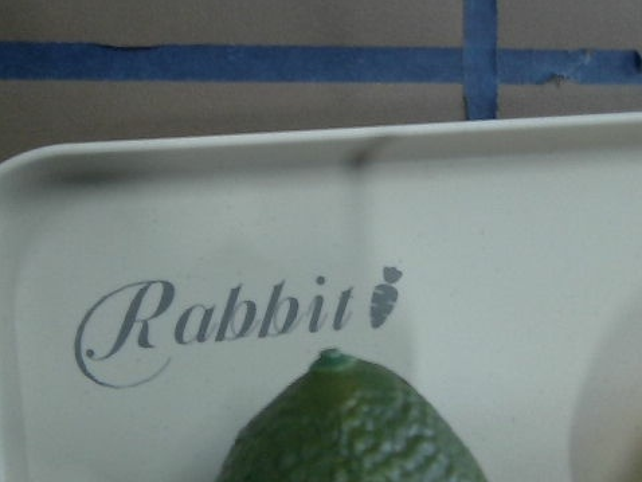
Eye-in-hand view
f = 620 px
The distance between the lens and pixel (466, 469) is 13.6 cm.
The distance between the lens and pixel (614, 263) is 18.2 cm.
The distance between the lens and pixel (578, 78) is 17.9 cm.
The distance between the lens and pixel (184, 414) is 16.6 cm.
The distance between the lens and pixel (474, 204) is 17.5 cm.
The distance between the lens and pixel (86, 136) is 15.9 cm.
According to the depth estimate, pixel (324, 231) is 16.9 cm from the camera.
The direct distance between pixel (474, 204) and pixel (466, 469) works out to 7.1 cm.
